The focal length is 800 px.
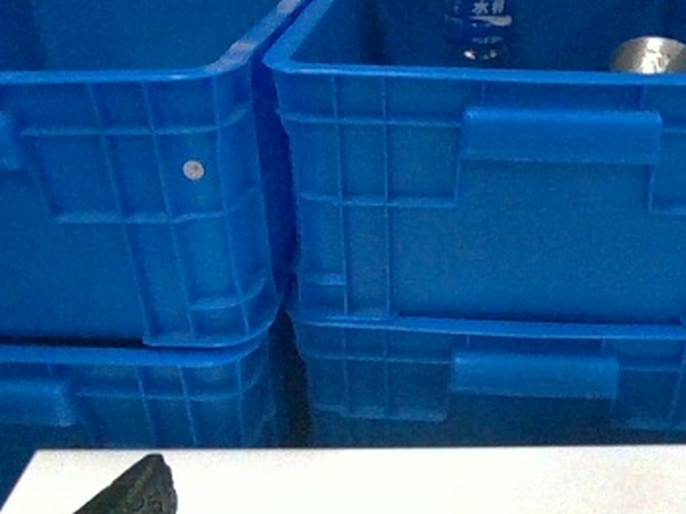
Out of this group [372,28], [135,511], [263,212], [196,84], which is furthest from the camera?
[372,28]

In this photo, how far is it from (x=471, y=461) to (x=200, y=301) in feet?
0.59

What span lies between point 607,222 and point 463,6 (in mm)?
333

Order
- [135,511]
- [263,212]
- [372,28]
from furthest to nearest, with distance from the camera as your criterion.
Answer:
[372,28]
[263,212]
[135,511]

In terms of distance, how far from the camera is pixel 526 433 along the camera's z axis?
0.53 metres

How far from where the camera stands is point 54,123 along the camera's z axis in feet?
1.37

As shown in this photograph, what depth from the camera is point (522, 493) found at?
43.3cm

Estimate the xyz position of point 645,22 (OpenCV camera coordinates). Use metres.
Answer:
(0.303, -0.236, 0.781)

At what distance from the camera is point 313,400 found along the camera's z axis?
1.794 ft

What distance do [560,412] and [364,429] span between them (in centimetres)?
13.4

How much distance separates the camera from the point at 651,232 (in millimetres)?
447

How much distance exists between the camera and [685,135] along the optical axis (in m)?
0.41

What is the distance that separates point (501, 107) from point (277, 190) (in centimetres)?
15.0

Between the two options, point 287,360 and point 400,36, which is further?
point 400,36

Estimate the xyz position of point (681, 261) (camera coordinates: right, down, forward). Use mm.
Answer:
(199, 3, 455)

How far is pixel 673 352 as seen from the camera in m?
0.48

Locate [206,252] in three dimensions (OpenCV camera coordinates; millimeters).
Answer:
(-74, -2, 450)

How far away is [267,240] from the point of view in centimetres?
48.5

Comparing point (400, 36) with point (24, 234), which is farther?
point (400, 36)

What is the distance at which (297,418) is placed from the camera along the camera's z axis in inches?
22.70

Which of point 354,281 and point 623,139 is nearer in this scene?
point 623,139

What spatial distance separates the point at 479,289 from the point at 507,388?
0.07 meters

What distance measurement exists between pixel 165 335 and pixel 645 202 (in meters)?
0.29
